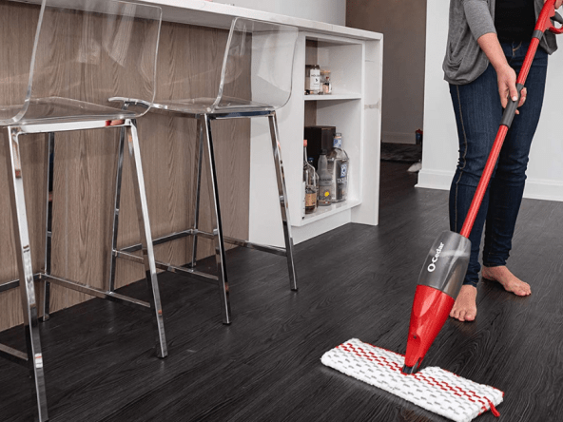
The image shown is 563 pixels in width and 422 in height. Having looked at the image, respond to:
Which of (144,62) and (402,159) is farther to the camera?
(402,159)

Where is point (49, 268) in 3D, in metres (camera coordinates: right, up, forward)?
(-0.60, -0.15, 1.63)

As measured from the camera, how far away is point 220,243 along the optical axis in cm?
166

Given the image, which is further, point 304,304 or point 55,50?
point 304,304

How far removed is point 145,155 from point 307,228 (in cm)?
83

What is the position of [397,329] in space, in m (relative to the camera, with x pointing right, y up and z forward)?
(0.30, -0.31, 1.62)

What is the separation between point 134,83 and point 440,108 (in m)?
2.76

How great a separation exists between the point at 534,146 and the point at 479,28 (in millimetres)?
2180

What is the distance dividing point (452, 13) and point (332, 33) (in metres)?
0.64

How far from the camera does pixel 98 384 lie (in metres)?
1.30

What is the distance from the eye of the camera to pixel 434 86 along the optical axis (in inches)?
150

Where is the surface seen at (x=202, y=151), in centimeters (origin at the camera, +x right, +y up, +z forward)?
(-26, 19, 202)

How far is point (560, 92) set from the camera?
345 cm

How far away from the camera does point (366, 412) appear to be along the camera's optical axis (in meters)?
1.21

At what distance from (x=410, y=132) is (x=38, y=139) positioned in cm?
522

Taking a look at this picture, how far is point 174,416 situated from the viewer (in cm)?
118

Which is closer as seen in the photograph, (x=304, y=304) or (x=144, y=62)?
(x=144, y=62)

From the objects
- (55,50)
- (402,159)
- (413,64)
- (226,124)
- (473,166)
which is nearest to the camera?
(55,50)

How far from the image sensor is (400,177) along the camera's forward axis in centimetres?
432

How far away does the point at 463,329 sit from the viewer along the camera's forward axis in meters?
1.62

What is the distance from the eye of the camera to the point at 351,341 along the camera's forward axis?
4.88ft

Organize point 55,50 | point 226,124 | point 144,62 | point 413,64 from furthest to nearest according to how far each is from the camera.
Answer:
point 413,64, point 226,124, point 144,62, point 55,50

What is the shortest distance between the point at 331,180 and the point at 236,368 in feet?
4.58
